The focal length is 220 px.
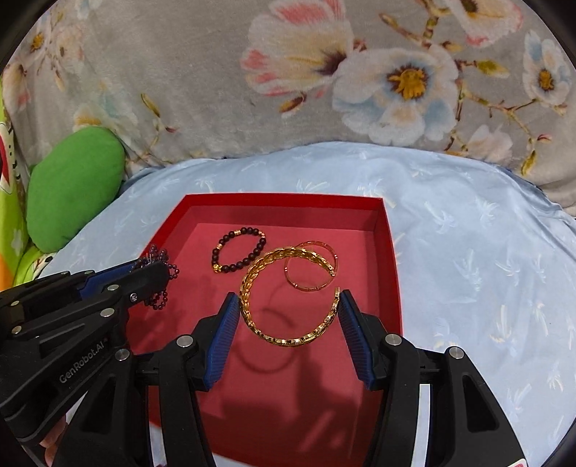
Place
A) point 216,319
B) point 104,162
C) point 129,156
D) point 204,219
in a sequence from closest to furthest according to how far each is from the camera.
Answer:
point 216,319
point 204,219
point 104,162
point 129,156

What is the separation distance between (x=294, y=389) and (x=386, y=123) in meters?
0.403

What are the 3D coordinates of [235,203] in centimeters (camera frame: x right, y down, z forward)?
(-6.2, -3.6, 26.3)

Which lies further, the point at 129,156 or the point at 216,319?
the point at 129,156

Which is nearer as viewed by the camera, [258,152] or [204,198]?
[204,198]

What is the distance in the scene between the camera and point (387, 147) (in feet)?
1.137

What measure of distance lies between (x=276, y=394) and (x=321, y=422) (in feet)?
0.136

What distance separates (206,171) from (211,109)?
0.121m

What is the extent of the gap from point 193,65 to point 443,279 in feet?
1.548

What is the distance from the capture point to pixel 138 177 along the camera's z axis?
18.97 inches

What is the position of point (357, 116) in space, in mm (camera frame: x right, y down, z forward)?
(118, -202, 336)

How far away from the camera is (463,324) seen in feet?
0.498

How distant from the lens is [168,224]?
24.0cm

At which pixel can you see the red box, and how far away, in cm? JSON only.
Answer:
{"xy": [390, 252], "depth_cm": 17.1}

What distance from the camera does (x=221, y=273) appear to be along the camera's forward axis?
0.764 ft

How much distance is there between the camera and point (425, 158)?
12.41 inches

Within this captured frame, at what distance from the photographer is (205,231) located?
11.18 inches

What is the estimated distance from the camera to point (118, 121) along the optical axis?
376 millimetres
